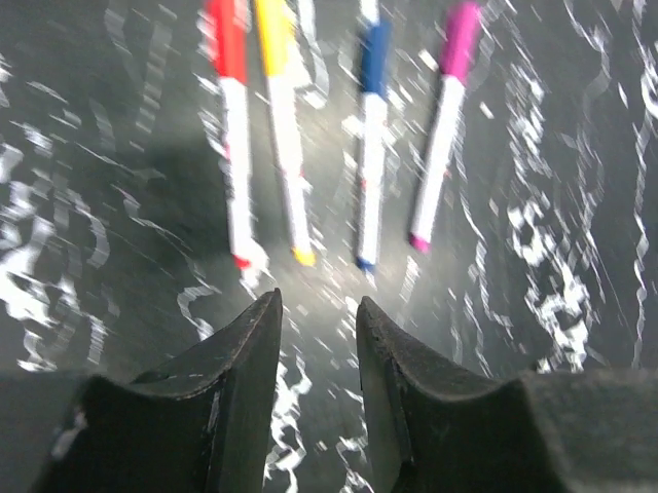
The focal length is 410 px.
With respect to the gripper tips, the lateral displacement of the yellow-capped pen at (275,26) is 2.3 cm to the left.
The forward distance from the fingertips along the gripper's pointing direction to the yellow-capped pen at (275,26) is 13.5 cm.
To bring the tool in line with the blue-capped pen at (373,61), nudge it right.
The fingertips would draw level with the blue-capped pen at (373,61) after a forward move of 13.5 cm.
